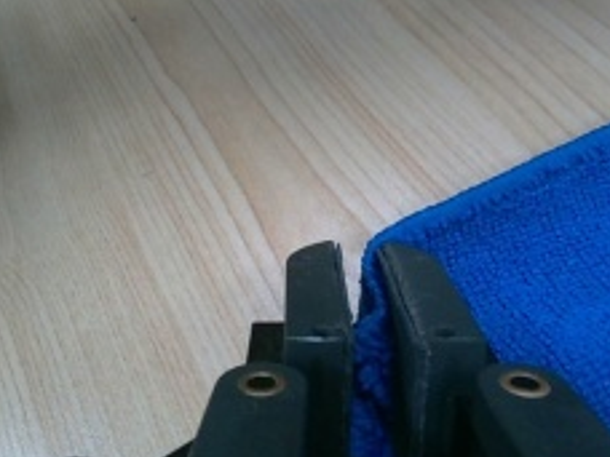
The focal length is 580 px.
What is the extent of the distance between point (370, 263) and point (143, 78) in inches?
4.03

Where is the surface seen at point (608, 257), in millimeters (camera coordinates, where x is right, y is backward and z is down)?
(58, -110, 6)

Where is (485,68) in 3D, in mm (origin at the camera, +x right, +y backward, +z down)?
(50, -162, -44)

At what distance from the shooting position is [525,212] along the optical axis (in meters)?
0.124

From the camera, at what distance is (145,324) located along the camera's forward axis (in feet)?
0.442

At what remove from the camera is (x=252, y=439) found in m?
0.059

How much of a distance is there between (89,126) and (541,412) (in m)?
0.148

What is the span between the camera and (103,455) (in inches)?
4.74

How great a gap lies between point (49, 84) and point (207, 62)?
0.050 m

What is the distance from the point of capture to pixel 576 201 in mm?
123

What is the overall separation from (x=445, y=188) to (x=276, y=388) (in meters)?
0.087

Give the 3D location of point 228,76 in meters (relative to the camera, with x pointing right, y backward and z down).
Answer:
(-0.022, -0.174, -0.045)

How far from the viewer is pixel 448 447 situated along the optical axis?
7.5 centimetres

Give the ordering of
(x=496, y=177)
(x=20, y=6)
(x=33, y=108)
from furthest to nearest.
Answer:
(x=20, y=6)
(x=33, y=108)
(x=496, y=177)

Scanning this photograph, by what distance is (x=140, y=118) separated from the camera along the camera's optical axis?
0.556 ft

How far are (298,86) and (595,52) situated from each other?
82 mm

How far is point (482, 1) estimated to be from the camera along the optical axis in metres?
0.176

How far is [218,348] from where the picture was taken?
0.129 metres

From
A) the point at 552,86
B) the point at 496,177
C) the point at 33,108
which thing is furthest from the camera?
the point at 33,108

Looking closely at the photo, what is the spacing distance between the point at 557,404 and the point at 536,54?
12.5 cm

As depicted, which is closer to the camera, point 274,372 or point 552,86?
point 274,372

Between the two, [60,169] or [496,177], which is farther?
[60,169]

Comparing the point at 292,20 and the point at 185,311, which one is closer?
the point at 185,311
